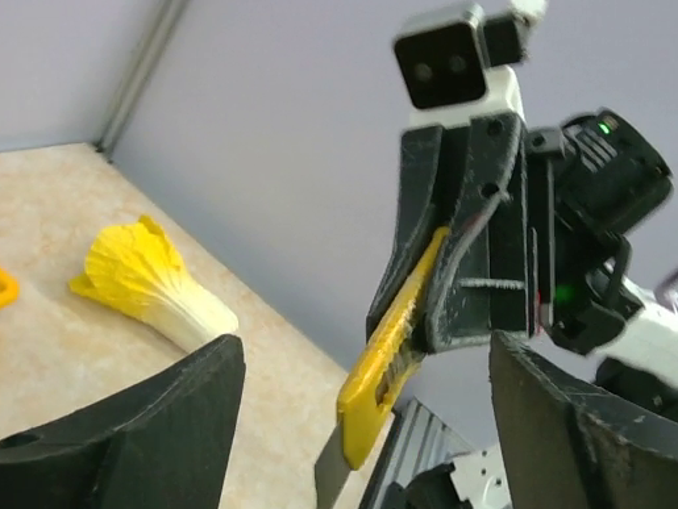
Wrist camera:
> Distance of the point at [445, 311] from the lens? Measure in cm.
17.3
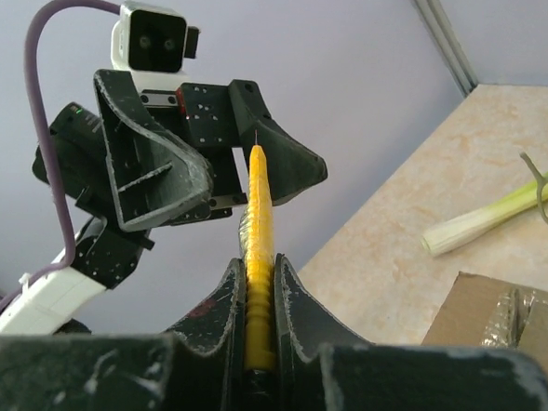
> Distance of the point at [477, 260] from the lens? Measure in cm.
54.7
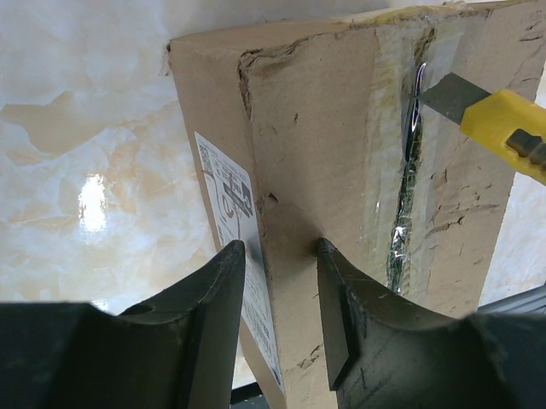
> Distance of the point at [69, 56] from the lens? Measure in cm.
15.8
